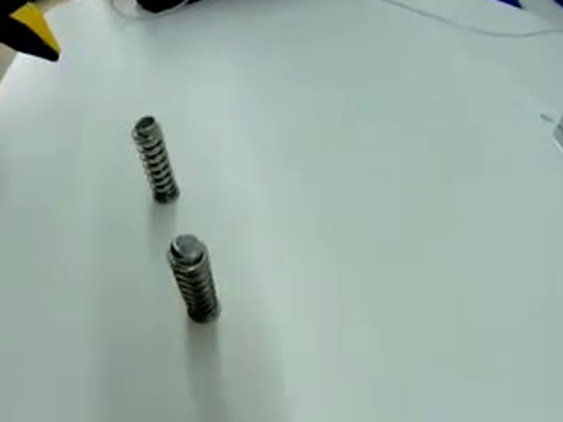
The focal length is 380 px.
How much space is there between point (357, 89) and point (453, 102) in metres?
0.10

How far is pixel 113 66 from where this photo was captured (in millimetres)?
336

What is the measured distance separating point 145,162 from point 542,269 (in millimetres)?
260

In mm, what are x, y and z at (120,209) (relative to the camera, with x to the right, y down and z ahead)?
(-98, -4, 217)

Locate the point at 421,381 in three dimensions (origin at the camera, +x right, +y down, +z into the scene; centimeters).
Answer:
(7.1, 7.9, 16.2)

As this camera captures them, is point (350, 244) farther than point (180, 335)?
Yes

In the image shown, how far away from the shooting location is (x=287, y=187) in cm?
23.2

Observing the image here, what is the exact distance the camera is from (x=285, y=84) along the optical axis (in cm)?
30.8

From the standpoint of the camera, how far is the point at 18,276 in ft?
0.60

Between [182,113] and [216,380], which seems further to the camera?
[182,113]

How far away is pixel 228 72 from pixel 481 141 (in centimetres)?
22.3

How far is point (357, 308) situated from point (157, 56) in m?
0.31

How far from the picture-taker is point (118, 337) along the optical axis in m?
0.17

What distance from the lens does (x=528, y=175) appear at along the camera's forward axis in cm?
27.1

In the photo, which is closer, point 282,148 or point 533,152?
point 282,148

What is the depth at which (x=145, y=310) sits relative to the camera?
0.576ft

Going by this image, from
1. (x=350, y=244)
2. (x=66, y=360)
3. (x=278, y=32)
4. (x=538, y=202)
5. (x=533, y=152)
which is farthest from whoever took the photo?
(x=278, y=32)

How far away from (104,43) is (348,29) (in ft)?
0.90

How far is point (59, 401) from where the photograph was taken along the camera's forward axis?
0.463 feet

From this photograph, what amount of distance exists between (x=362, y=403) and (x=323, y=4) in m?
0.48

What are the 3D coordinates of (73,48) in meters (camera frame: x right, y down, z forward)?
(-0.235, -0.215, 0.378)

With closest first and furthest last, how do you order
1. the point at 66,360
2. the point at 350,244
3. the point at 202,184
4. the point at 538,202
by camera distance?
the point at 66,360 → the point at 350,244 → the point at 202,184 → the point at 538,202

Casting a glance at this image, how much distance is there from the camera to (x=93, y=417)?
13.9cm
